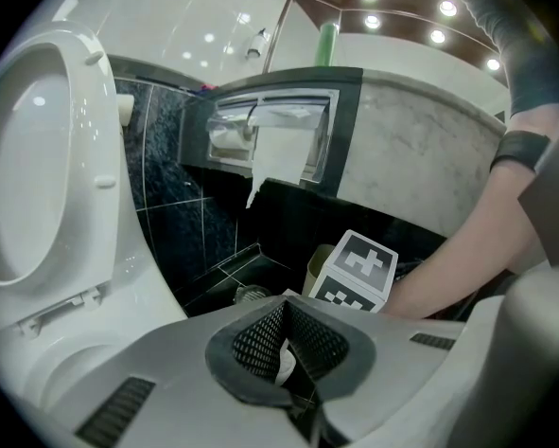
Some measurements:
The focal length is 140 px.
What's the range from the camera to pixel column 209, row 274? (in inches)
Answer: 29in
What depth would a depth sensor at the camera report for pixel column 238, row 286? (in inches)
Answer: 28in
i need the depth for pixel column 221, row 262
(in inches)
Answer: 33in
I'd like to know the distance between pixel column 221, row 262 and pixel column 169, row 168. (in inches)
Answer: 24in
